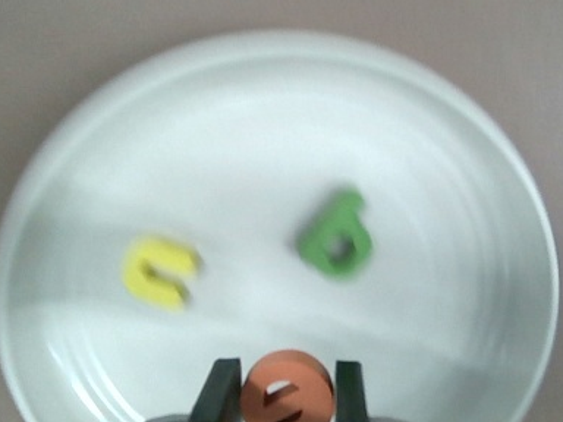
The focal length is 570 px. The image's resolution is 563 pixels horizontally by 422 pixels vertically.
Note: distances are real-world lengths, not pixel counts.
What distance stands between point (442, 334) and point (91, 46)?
171 millimetres

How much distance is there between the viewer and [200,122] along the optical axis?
0.652 feet

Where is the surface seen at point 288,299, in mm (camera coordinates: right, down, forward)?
(3, 34, 223)

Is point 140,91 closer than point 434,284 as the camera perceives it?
Yes

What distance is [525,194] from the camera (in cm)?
19.1

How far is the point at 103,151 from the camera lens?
19.2 cm

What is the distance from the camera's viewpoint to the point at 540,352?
0.209m

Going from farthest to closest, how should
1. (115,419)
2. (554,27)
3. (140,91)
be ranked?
(115,419) → (554,27) → (140,91)

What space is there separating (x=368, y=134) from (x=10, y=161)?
0.129 metres

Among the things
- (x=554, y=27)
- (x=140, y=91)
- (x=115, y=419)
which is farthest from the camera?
(x=115, y=419)

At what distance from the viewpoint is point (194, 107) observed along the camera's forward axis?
193 mm

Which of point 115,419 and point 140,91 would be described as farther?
point 115,419

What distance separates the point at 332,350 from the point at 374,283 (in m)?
0.033

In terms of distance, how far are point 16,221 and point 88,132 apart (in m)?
0.037

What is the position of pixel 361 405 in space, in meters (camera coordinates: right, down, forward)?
(0.019, 0.046, 0.135)

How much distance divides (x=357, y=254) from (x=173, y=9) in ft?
0.359

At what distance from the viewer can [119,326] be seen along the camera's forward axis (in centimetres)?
22.4

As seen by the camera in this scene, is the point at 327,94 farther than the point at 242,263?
No

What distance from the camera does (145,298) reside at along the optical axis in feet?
0.710

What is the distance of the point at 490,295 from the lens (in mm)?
216

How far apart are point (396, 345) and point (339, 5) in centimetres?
13.4

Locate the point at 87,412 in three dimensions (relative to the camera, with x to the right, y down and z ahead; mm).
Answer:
(-74, 77, 226)

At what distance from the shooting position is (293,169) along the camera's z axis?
0.208 meters
